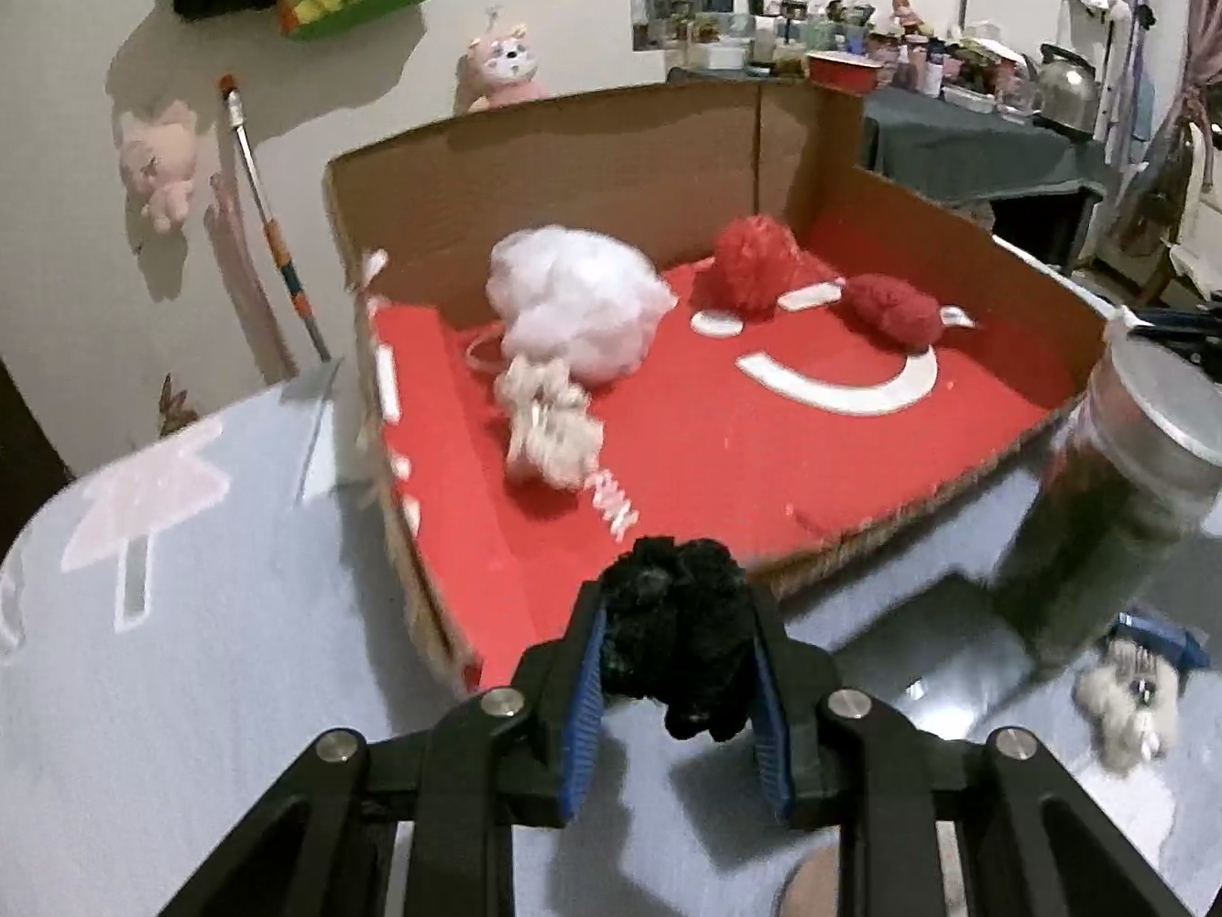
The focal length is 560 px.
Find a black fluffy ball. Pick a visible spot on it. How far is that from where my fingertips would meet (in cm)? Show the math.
Where the fingertips would meet: pixel (672, 602), depth ~ 13.1 cm
Black fluffy ball: pixel (682, 637), depth ~ 10.0 cm
Ahead = object depth - fingertip depth = 10.0 - 13.1 = -3.1 cm
Right of the fingertips ~ 0.2 cm
Down from the fingertips ~ -0.1 cm
Straight-line distance = sqrt(ahead**2 + right**2 + down**2) = sqrt((-3.1)**2 + 0.2**2 + (-0.1)**2) = 3.1 cm
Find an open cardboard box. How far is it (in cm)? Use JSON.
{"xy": [582, 179], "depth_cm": 31.7}
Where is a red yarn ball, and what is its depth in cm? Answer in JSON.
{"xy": [893, 311], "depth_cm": 31.8}
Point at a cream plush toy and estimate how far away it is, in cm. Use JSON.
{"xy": [550, 417], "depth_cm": 23.8}
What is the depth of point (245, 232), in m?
0.86
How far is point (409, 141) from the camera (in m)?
0.25
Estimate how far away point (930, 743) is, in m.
0.07
